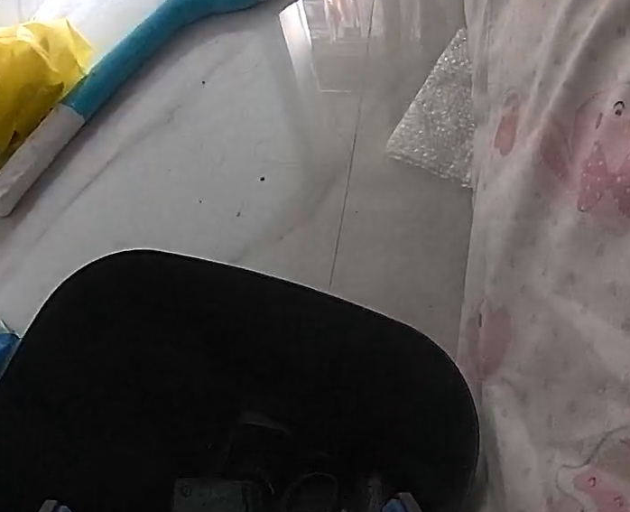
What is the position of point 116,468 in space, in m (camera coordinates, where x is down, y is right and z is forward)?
(0.140, -0.132, 0.335)

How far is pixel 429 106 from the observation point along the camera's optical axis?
0.681 m

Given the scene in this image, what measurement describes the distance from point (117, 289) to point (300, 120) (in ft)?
1.560

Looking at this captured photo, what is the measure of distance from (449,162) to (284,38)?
0.335m

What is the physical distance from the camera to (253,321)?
261 mm

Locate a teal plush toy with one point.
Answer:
[139,48]

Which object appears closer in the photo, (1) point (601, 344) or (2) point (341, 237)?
(1) point (601, 344)

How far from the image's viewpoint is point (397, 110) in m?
0.684

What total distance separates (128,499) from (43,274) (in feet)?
1.220

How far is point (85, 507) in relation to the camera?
310mm

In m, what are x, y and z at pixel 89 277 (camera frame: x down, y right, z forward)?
(0.009, -0.111, 0.260)

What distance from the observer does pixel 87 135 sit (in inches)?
29.33

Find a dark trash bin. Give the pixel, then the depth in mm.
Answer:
(193, 328), 289 mm

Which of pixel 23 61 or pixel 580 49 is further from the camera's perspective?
pixel 23 61

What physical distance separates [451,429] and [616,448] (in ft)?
0.369

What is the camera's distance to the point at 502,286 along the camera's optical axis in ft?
0.657

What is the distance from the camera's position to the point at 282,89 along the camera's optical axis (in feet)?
2.404

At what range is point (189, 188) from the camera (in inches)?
26.08
